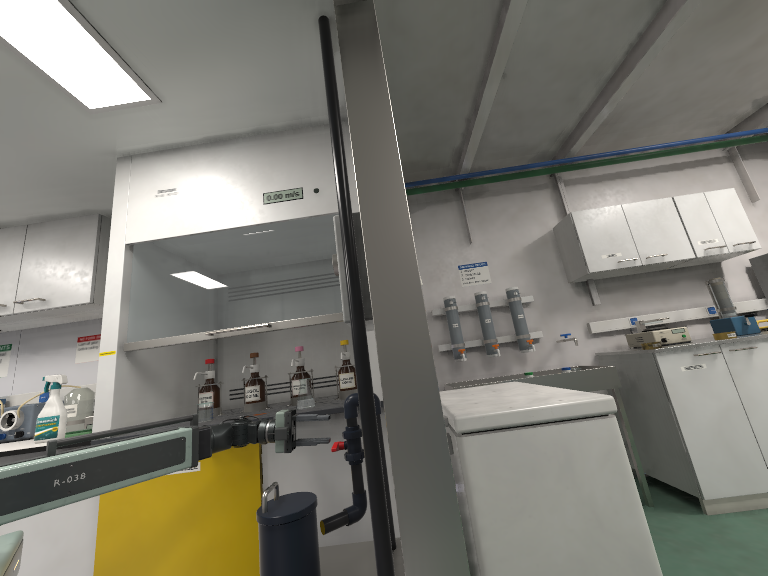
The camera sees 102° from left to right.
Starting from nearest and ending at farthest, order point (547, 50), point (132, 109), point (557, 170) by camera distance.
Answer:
point (132, 109) → point (547, 50) → point (557, 170)

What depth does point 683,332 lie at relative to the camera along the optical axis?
2148mm

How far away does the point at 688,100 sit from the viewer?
2.41 m

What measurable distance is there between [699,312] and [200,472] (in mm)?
3535

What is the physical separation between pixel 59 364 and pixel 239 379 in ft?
3.78

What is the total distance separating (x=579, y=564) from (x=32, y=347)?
9.696ft

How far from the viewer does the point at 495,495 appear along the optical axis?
0.96 m

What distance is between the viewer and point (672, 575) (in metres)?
1.36

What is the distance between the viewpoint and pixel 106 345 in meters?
1.19

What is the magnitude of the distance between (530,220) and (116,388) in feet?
9.99

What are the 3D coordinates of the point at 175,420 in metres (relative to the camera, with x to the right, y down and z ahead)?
(-0.537, 0.341, 0.805)

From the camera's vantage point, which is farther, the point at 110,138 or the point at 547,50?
the point at 547,50

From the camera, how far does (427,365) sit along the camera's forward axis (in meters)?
0.62

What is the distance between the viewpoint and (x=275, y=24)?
3.187ft

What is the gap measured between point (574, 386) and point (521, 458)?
4.567 feet

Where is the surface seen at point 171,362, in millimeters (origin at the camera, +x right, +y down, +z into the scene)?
(-986, 346, 1451)

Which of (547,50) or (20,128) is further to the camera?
(547,50)

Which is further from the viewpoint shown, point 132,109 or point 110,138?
point 110,138

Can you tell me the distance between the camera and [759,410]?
184.0 centimetres

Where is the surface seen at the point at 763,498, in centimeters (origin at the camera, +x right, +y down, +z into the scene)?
(212.2, 117.7, 174.8)

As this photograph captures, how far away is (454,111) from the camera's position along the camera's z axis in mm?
2202

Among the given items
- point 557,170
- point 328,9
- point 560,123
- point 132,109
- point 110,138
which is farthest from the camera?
point 557,170

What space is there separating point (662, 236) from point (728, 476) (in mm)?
1616
